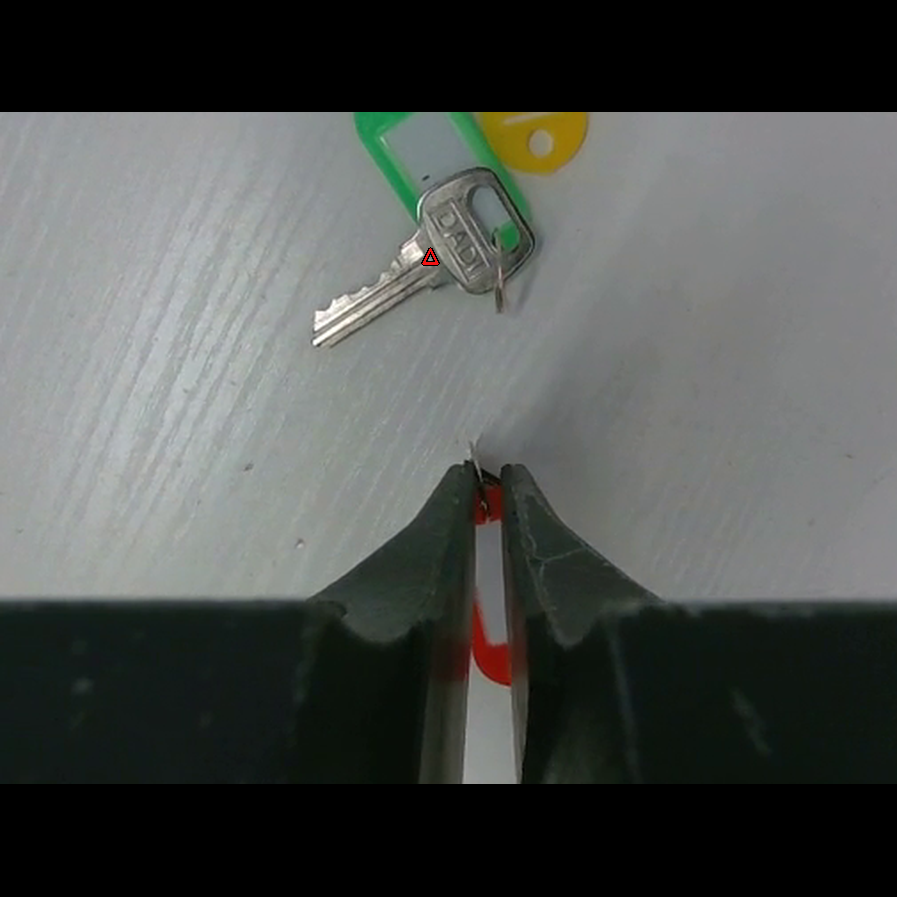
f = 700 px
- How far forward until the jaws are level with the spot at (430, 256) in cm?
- approximately 3.6 centimeters
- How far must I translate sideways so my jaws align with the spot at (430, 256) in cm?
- left by 1.2 centimeters
